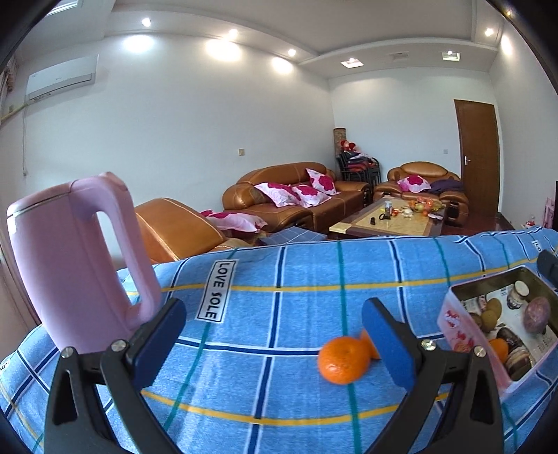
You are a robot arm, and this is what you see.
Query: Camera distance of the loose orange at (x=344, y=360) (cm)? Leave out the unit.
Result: 14.8
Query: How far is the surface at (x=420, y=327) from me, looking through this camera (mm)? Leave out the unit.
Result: 187
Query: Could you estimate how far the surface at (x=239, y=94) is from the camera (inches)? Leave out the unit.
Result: 90.3
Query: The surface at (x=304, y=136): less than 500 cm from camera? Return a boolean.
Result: True
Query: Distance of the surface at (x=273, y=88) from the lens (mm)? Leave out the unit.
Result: 2644
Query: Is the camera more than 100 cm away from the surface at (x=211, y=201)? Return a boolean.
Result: True
